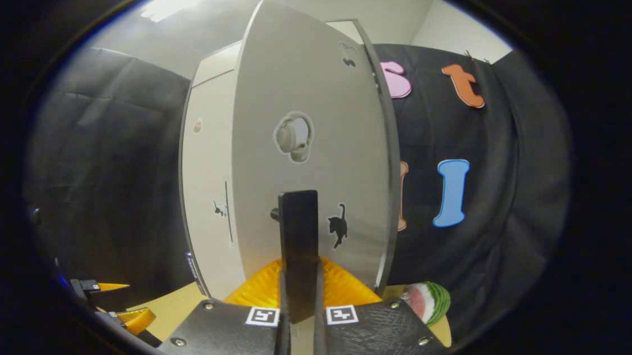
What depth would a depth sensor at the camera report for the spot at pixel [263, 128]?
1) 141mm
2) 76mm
1
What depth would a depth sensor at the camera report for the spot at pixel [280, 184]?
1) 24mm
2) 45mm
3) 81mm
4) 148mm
4
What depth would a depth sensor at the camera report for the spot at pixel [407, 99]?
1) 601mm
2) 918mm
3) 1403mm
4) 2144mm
1
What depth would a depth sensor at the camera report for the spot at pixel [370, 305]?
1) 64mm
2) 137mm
1
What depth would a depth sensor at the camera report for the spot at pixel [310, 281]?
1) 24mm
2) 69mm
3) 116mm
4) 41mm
3
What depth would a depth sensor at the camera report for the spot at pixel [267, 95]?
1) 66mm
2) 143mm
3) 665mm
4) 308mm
2
